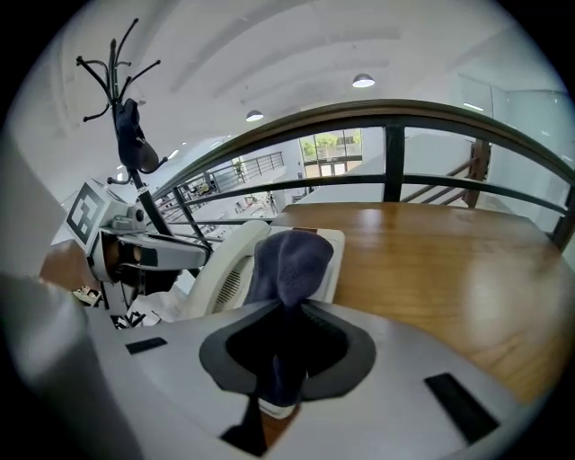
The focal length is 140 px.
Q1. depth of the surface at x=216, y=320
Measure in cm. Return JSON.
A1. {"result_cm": 6.7}

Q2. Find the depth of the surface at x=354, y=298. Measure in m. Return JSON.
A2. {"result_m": 0.159}

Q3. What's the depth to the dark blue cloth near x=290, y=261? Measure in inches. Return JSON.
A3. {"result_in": 4.4}

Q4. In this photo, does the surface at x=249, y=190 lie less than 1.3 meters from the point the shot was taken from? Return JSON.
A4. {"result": true}

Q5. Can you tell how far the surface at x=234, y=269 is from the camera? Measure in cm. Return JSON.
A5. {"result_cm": 16.8}

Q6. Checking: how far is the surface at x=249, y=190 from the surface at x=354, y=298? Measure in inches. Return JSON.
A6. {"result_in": 23.8}

